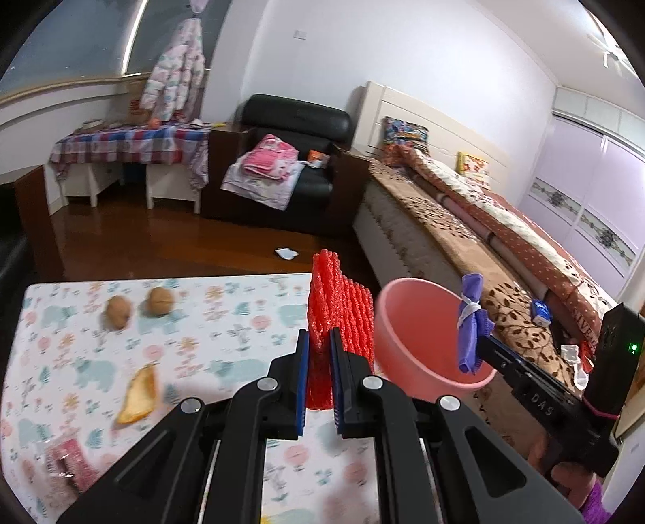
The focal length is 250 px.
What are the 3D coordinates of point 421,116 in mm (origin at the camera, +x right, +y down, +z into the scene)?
(805, -1203, 1683)

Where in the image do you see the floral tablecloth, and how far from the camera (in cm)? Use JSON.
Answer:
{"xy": [201, 344], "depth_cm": 24.9}

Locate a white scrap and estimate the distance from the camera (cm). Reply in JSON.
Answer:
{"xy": [286, 253], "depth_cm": 130.7}

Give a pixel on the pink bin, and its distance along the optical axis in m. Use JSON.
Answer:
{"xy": [424, 335], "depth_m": 0.449}

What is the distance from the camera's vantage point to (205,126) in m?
1.22

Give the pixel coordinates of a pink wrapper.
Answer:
(69,465)

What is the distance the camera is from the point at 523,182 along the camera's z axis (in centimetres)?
216.7

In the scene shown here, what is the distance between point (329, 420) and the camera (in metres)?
0.22

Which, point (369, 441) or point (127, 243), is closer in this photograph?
point (369, 441)

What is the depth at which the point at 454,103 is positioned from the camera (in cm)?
168.4

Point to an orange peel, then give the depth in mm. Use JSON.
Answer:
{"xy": [138, 396], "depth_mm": 164}

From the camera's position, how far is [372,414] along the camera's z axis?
0.209ft

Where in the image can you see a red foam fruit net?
[337,311]

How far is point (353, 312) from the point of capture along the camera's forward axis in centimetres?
14.9

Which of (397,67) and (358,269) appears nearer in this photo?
(358,269)

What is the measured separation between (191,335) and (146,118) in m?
1.69

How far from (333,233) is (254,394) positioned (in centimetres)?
148.3

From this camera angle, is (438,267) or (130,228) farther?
(130,228)

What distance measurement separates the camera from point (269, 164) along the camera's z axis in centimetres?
121.6

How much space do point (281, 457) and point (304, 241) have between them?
4.294 feet

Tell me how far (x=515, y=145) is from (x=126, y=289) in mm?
3194

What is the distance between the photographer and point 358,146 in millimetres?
1785

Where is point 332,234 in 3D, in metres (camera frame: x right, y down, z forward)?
(0.058, -0.170, 1.528)
